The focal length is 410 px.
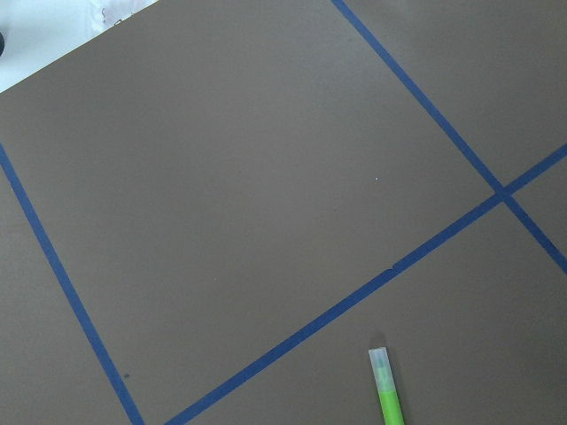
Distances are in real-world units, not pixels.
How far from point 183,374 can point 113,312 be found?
9.0cm

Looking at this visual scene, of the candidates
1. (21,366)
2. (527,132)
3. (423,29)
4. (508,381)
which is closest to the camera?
(508,381)

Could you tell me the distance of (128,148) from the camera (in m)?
0.434

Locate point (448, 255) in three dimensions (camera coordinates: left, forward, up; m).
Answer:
(-0.157, 0.390, -0.039)

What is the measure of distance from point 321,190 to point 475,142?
16.4 cm

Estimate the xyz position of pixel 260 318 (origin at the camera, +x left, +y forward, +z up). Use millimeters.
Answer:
(21, 385, -98)

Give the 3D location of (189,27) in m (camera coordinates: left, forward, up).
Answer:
(0.107, 0.466, 0.213)

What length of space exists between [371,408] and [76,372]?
0.891 ft

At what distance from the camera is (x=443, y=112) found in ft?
1.397

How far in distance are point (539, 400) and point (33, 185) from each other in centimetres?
52.7

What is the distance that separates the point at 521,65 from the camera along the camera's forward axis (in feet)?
1.426

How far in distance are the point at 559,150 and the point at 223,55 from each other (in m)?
0.363

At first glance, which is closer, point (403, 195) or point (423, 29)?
point (403, 195)

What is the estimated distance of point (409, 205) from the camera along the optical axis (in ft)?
1.324

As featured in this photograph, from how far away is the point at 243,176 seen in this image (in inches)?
16.53

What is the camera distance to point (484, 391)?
1.180 ft

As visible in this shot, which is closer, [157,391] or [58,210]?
[157,391]

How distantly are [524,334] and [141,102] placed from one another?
44.4 centimetres

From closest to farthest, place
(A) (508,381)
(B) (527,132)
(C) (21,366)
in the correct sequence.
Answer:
(A) (508,381), (C) (21,366), (B) (527,132)

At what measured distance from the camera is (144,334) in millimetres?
387

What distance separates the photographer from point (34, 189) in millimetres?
428

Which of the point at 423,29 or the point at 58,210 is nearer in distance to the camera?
the point at 58,210

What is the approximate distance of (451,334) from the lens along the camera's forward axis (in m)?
0.373
